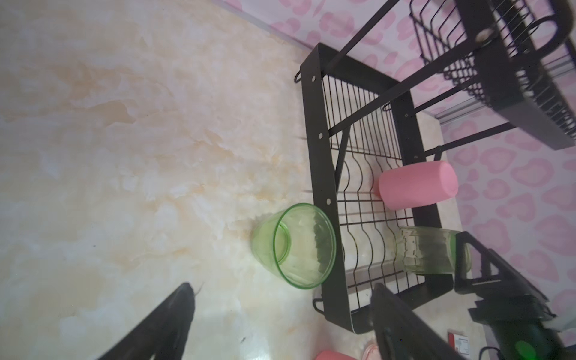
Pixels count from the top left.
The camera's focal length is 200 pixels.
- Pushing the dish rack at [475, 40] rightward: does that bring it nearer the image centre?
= no
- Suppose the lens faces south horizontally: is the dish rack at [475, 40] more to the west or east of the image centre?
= west
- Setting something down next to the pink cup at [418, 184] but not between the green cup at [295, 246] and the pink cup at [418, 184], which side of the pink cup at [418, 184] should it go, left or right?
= right
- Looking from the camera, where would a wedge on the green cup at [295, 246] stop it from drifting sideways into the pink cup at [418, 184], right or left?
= right
